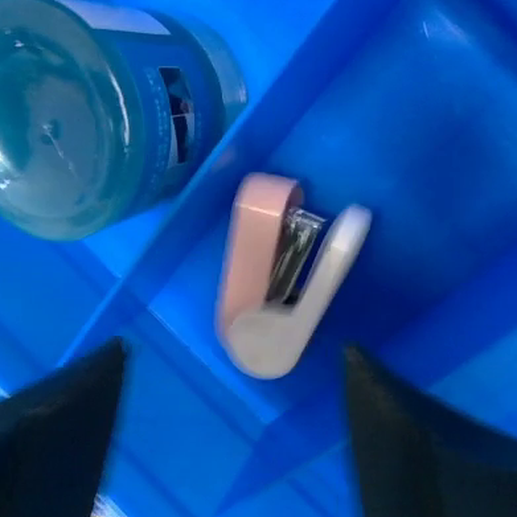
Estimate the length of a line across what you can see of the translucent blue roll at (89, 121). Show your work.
Physical size ≈ 6.3 cm
Edge pixels: (70, 239), (109, 7)
Size in the image = sqrt((109 - 70)^2 + (239 - 7)^2) = 235 px
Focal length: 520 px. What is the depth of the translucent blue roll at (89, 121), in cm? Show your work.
Depth = focal length * physical size / size in the image = 520 * 6.3 / 235 = 13.9 cm
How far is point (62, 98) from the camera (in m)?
0.129
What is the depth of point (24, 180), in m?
0.141
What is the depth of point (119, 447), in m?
0.189
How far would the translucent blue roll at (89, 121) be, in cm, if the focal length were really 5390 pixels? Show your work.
Depth = focal length * physical size / size in the image = 5390 * 6.3 / 235 = 144.5 cm
